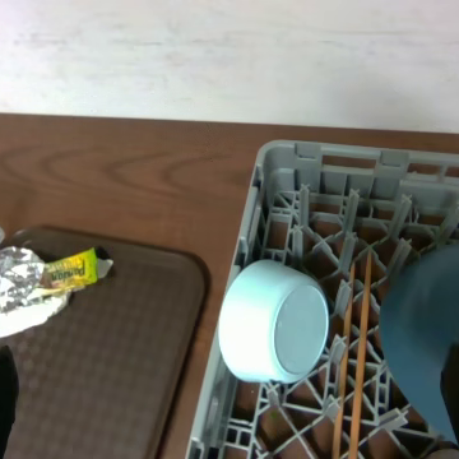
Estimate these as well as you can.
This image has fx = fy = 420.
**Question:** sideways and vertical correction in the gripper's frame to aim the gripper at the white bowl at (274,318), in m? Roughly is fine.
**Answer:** Go 0.03m to the right and 0.15m down.

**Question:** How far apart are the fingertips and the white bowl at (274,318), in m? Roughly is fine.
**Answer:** Around 0.26m to the white bowl at (274,318).

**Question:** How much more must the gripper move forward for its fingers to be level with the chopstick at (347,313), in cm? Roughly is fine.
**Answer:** Looks like 30cm.

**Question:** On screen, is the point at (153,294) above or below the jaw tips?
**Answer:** In the photo, the point at (153,294) is above the jaw tips.

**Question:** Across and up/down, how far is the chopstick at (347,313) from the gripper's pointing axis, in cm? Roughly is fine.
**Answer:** The gripper should go 12cm to the right and 20cm down.

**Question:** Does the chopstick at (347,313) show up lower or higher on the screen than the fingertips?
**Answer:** In the image, the chopstick at (347,313) appears higher than the fingertips.

